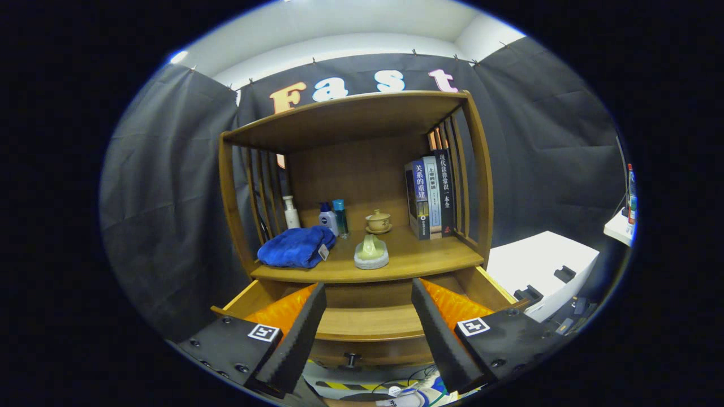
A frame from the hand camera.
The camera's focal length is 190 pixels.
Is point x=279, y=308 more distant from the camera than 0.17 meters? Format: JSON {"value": false}
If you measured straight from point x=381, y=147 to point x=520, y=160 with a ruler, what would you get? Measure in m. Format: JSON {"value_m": 1.034}
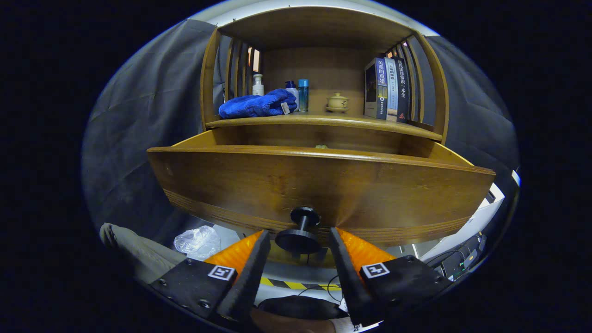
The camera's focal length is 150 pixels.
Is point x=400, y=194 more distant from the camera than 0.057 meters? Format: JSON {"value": true}
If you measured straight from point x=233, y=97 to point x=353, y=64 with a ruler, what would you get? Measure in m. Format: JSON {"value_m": 0.499}
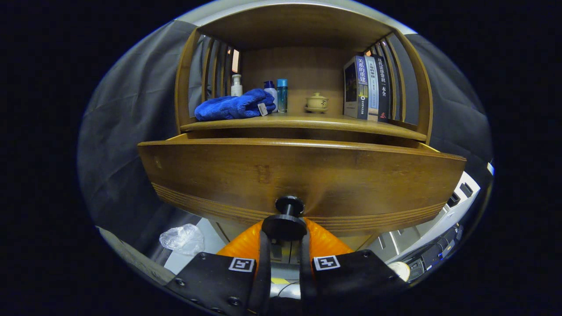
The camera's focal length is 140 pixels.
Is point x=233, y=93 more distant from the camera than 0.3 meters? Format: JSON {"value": true}
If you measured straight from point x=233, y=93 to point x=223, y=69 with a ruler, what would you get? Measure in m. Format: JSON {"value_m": 0.123}
